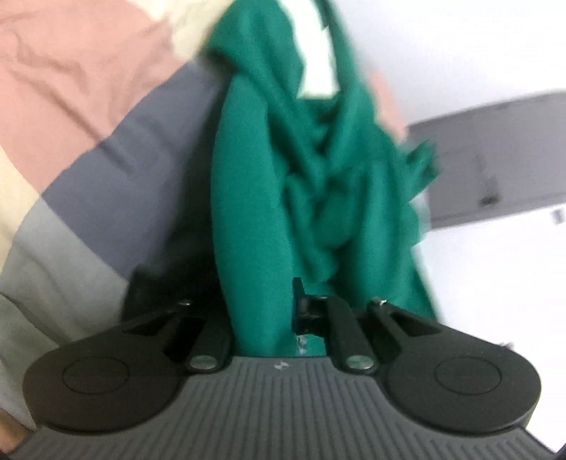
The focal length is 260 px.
How far is the spot at pixel (452,306) from me, looking through this camera? Tell me briefly.
=> I'd estimate 110.8 centimeters.
which is deeper the spot at pixel (397,336) or the spot at pixel (180,75)
Tell me briefly.
=> That would be the spot at pixel (180,75).
What is the depth value of the spot at pixel (150,119)? Tell me briefly.
=> About 17.8 centimeters from the camera.
The spot at pixel (113,173) or the spot at pixel (470,305): which one is nearer the camera? Tell me briefly.
=> The spot at pixel (113,173).
How far off is the spot at pixel (113,173) from the spot at pixel (457,58)? Tell me briefly.
=> About 203.3 centimeters apart.
How far is the spot at pixel (457,58) from me, looking through this camera? Tell me briefly.
=> 123.1 centimeters from the camera.
I need the actual distance from the spot at pixel (470,305) to the spot at pixel (180,75), not the on-screen one. Tell me briefly.
=> Somewhere around 144.7 centimeters.
The spot at pixel (150,119) and the spot at pixel (452,306): distance? Tell me briefly.
=> Around 143.8 centimeters, point to point.
